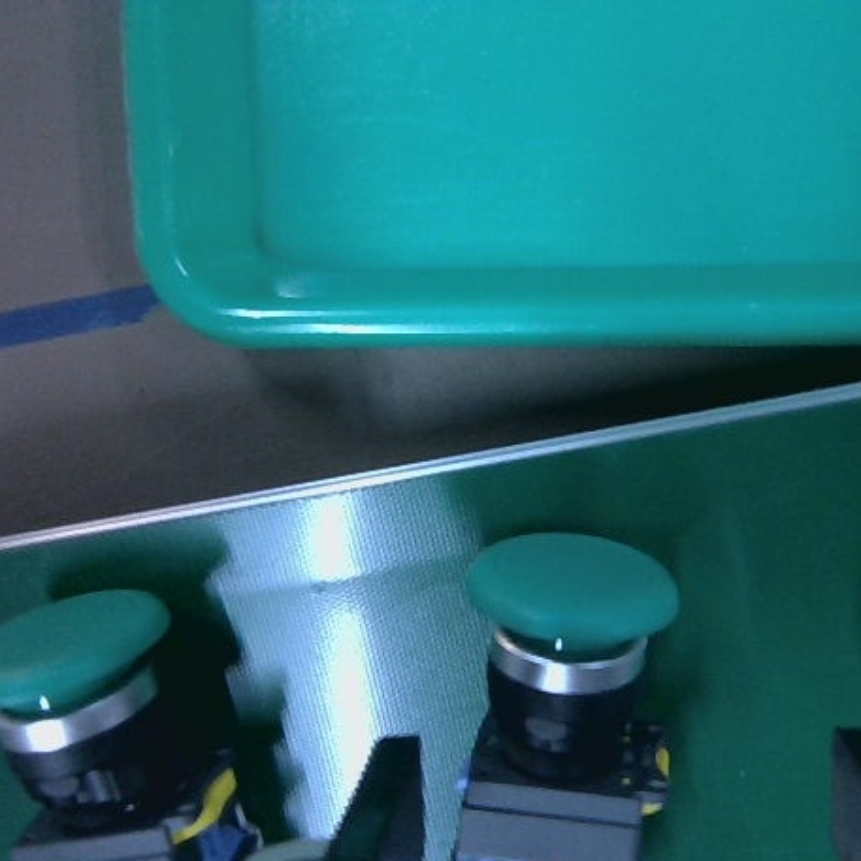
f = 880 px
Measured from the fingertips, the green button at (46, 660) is eleven centimetres away.
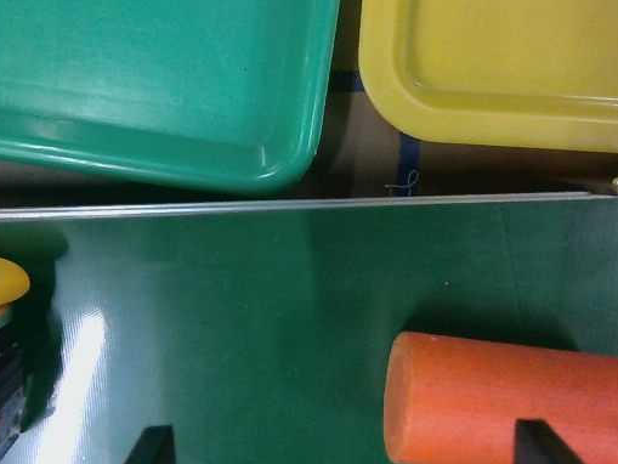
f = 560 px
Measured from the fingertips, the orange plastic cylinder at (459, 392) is six centimetres away.
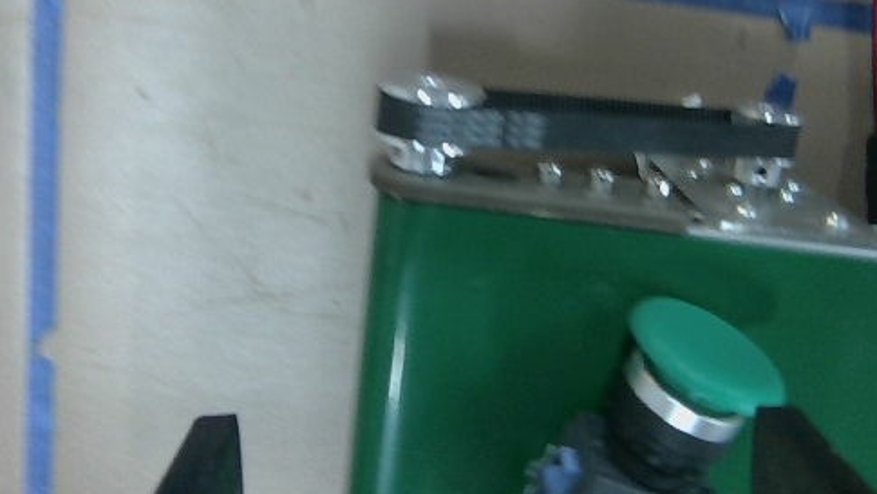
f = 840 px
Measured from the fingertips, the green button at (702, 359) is seven centimetres away.
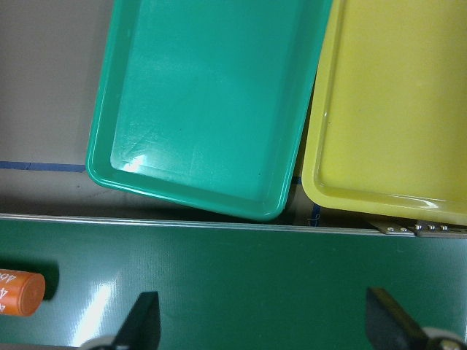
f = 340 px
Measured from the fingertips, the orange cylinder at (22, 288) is thirty centimetres away.
